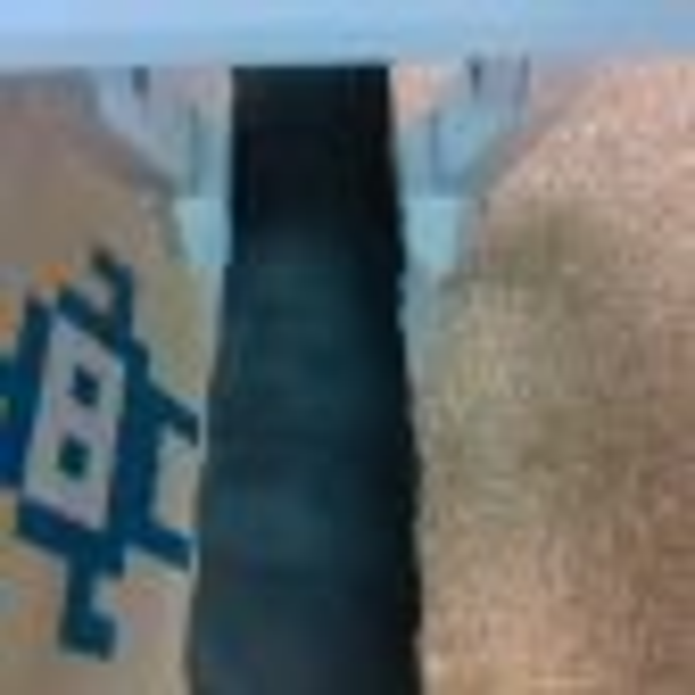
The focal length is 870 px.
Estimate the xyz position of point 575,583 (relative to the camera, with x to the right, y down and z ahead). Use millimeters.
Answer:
(59, 63, 236)

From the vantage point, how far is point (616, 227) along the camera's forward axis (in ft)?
0.916

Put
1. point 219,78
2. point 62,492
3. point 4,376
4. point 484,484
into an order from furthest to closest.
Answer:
point 484,484
point 219,78
point 62,492
point 4,376

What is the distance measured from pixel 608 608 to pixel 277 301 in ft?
0.464

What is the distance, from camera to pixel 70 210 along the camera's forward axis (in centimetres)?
15.0

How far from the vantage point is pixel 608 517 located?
240mm

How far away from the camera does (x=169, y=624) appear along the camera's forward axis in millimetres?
162

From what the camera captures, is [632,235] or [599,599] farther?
[632,235]

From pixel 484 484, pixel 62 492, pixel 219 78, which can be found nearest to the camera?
pixel 62 492

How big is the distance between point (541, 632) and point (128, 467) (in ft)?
0.410

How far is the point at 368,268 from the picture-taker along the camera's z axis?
14.7 centimetres

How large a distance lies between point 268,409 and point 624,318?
164mm

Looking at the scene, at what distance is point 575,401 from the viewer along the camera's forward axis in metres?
0.258

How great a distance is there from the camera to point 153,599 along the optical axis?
16.5cm

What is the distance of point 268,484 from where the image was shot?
127 mm

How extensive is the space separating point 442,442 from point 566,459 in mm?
38

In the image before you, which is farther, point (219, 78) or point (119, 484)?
point (219, 78)

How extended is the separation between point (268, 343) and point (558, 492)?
0.138 metres

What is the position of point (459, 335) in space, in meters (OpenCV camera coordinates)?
(0.033, -0.004, 0.282)

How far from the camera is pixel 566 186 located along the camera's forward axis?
292 mm

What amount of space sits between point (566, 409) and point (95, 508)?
0.490ft

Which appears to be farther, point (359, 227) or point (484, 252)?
point (484, 252)

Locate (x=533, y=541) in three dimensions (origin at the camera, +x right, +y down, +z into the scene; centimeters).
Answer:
(5.0, 5.4, 24.4)
